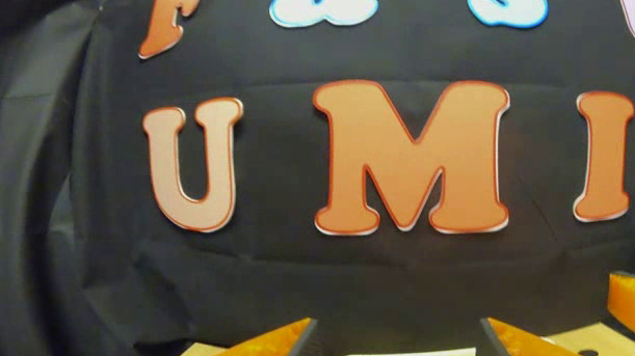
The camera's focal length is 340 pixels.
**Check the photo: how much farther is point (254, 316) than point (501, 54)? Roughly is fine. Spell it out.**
seventeen centimetres

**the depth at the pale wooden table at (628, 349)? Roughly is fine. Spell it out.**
forty-one centimetres

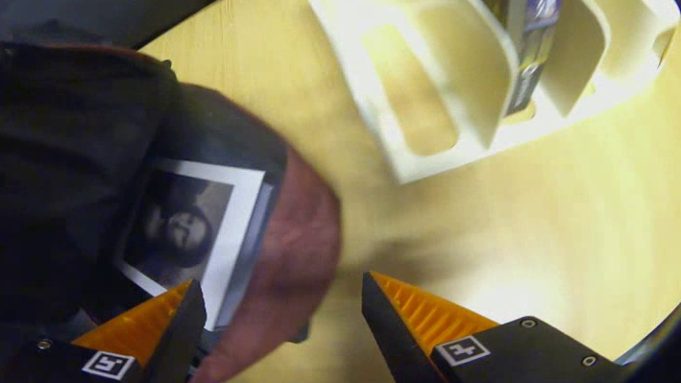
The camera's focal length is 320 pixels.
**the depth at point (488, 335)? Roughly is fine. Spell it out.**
eight centimetres

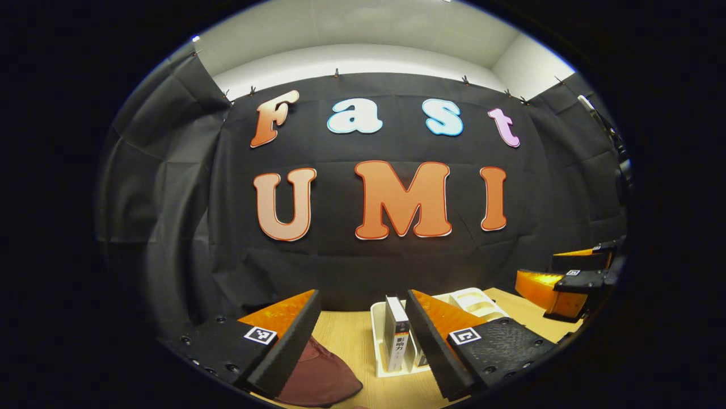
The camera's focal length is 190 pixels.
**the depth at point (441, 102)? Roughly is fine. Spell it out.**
seventy-one centimetres

